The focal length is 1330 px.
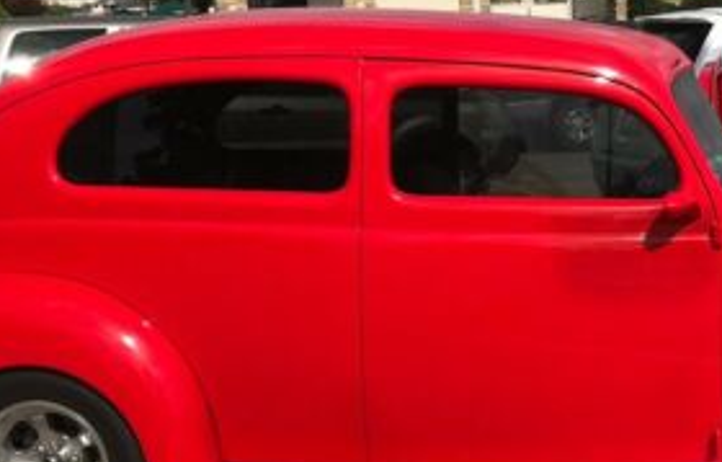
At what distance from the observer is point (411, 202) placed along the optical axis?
390cm

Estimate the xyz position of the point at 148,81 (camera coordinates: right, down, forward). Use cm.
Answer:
(-63, -45, 407)

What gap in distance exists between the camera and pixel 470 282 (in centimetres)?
385

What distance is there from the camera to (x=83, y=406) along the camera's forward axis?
4.04 metres

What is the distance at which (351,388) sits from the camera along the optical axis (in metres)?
3.96

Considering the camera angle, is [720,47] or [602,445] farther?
[720,47]

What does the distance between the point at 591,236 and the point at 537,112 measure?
0.40 meters

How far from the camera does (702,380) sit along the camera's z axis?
151 inches

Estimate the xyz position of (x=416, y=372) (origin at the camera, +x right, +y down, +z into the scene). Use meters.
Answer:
(0.16, 0.42, 3.92)

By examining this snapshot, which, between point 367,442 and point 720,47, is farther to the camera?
point 720,47

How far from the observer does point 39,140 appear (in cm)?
415

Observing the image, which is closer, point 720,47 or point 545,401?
point 545,401

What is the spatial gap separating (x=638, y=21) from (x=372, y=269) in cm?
743

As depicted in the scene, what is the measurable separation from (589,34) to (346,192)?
91cm

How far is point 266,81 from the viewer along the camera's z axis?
399 cm

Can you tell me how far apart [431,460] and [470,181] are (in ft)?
2.74

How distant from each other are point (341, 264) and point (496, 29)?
0.85m

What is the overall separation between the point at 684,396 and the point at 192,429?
4.78ft

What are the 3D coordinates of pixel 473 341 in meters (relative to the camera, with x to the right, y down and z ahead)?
(0.33, 0.32, 3.87)

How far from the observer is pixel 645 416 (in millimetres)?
3849

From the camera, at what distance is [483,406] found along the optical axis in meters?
3.89
